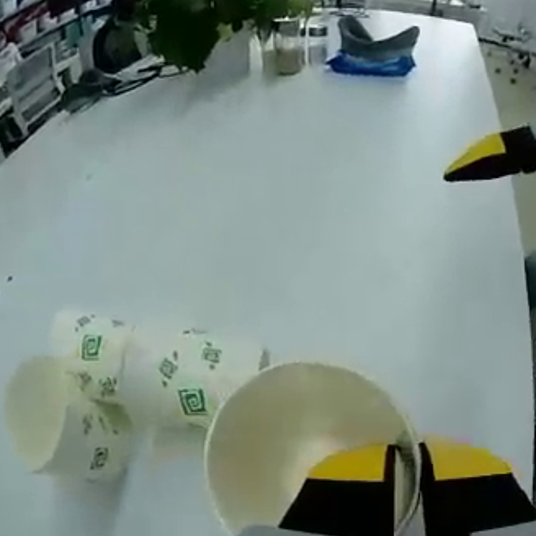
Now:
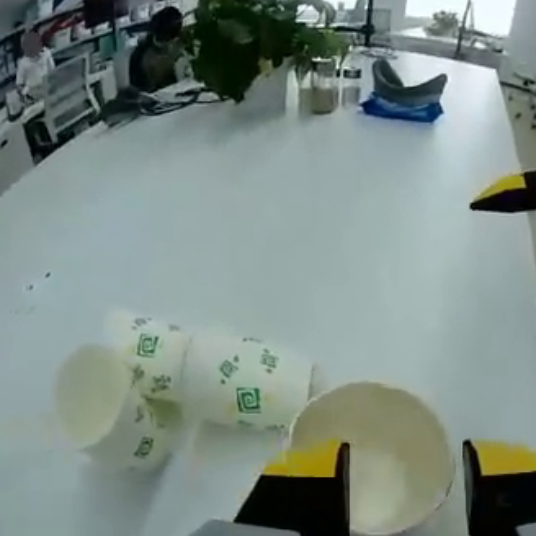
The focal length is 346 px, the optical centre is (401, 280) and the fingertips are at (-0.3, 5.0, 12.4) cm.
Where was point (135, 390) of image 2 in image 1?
[83, 396]
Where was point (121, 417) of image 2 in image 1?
[66, 432]
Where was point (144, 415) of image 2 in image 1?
[93, 425]
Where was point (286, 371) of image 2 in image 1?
[231, 366]
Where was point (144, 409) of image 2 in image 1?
[93, 417]
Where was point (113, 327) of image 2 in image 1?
[58, 331]
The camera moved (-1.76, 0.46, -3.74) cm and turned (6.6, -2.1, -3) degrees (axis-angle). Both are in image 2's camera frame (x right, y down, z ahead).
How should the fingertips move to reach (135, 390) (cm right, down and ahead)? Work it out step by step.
Match in image 1: (83, 396)
Lens distortion: too large to triangulate
Estimated depth ≈ 15.9 cm
Right of the camera ≈ -16.5 cm
Down from the camera ≈ 6.8 cm
Offset = (right, down, depth) - fingertips = (-16.5, 6.8, 15.9) - (-0.3, 5.0, 12.4) = (-16.2, 1.8, 3.5) cm
Would closing now pinch that exact spot? no
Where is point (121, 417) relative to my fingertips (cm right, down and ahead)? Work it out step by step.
Match in image 1: (66, 432)
Lens distortion: too large to triangulate
Estimated depth ≈ 13.5 cm
Right of the camera ≈ -15.8 cm
Down from the camera ≈ 7.7 cm
Offset = (right, down, depth) - fingertips = (-15.8, 7.7, 13.5) - (-0.3, 5.0, 12.4) = (-15.5, 2.7, 1.1) cm
Would closing now pinch that exact spot? no
